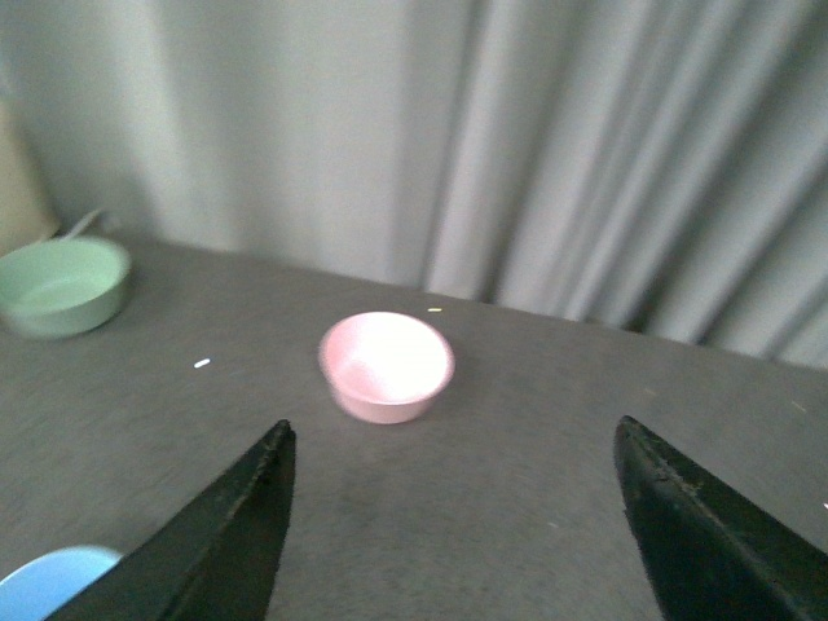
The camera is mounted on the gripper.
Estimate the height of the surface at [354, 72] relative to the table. Roughly 24.1 centimeters
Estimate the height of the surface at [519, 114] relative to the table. Roughly 23.0 centimeters
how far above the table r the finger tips Roughly 30.3 centimeters
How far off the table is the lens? Roughly 38.3 centimeters
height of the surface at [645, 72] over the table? Roughly 29.0 centimeters
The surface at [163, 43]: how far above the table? Roughly 23.6 centimeters
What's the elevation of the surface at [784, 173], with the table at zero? Roughly 22.6 centimeters
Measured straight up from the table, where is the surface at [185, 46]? Roughly 23.6 centimeters
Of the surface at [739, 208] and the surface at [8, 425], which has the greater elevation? The surface at [739, 208]
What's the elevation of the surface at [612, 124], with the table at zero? Roughly 24.3 centimeters
